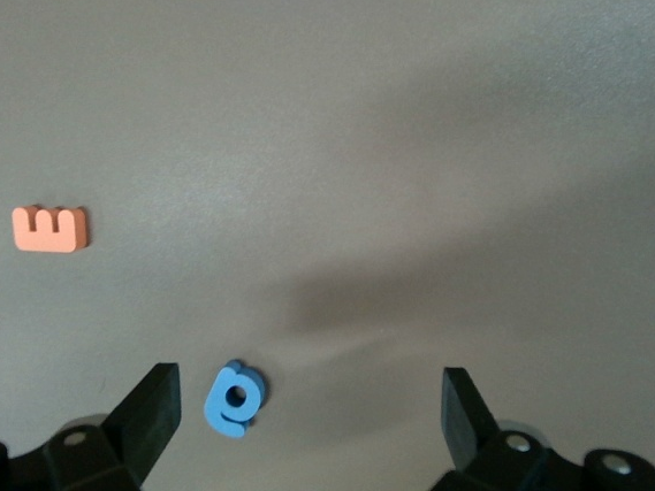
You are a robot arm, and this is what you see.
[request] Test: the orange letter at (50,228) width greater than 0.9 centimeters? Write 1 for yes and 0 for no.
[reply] 1
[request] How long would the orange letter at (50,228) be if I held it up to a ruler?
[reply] Roughly 3.4 centimeters
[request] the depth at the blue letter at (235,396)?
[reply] Roughly 21.2 centimeters
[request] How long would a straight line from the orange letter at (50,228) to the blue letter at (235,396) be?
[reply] Roughly 11.6 centimeters
